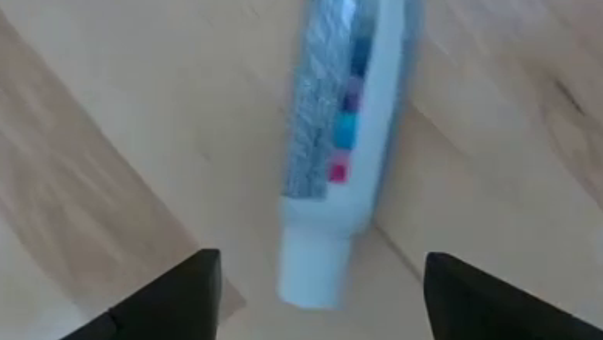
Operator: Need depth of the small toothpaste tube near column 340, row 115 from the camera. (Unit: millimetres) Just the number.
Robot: 107
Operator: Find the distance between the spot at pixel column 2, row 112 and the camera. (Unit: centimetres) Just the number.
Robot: 14.5
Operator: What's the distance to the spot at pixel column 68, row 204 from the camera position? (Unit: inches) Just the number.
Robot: 5.7
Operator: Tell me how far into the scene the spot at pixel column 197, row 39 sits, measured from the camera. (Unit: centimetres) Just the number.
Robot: 13.1
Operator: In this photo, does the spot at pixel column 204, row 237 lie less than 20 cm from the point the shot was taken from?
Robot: yep
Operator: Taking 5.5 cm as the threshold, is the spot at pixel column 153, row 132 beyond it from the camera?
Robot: yep
